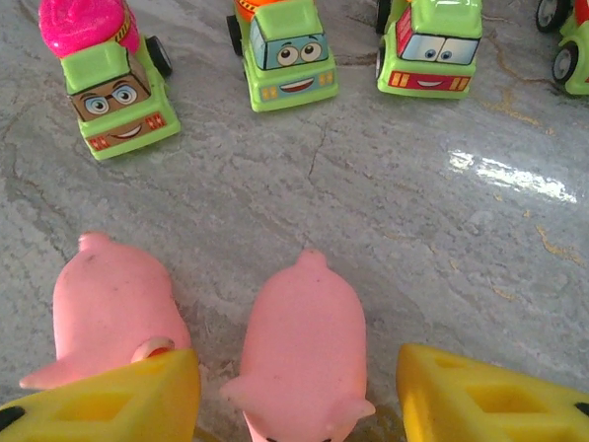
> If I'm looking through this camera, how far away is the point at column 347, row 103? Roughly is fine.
Around 13 centimeters.
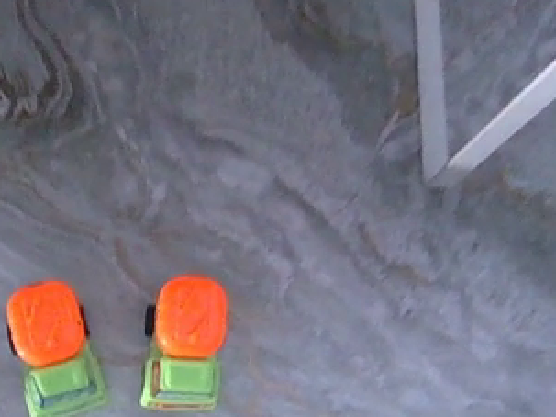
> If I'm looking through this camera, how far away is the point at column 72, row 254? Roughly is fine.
Around 29 centimeters.
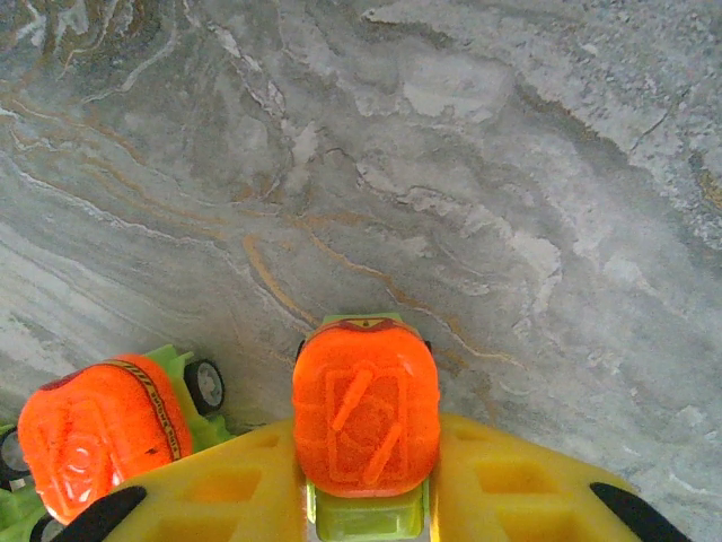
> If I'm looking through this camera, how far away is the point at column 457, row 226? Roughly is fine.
Around 10 centimeters.
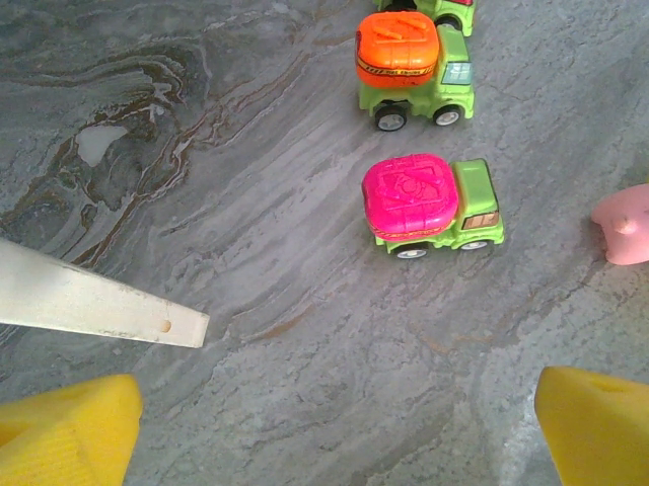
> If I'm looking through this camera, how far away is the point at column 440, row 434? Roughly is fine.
Around 13 centimeters.
